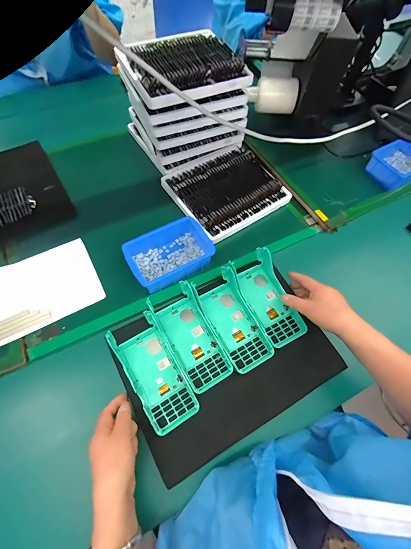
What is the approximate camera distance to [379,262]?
0.797 m

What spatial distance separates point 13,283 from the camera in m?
0.484

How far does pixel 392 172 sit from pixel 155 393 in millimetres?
678

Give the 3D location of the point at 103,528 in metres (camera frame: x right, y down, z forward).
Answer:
(-0.116, 0.287, 0.304)

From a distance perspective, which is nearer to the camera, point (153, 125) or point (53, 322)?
point (53, 322)

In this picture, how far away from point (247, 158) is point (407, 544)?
639 mm

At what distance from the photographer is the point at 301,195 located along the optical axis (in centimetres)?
63.1

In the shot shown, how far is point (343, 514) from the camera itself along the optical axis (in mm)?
179

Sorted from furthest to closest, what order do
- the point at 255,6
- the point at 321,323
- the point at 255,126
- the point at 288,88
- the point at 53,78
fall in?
the point at 53,78
the point at 255,126
the point at 288,88
the point at 255,6
the point at 321,323

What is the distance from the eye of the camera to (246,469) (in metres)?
0.310

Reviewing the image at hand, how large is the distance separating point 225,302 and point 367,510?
1.140 ft

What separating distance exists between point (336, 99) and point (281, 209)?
44.7 cm

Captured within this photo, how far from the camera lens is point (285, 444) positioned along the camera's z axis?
37.6 centimetres

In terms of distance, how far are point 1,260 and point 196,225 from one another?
37.4 cm

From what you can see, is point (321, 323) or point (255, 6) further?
point (255, 6)

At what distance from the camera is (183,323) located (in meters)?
0.480

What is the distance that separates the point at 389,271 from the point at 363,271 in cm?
7.0

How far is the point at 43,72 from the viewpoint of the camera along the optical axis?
808 millimetres

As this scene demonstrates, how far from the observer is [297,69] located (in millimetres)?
682

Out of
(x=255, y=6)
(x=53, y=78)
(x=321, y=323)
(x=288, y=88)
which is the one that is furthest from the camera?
(x=53, y=78)

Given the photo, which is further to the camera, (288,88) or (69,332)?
(288,88)

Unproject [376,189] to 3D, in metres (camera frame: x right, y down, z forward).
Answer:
(0.414, -0.204, 0.649)

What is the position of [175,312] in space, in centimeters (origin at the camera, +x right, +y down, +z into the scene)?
(-5.4, 6.9, 48.7)
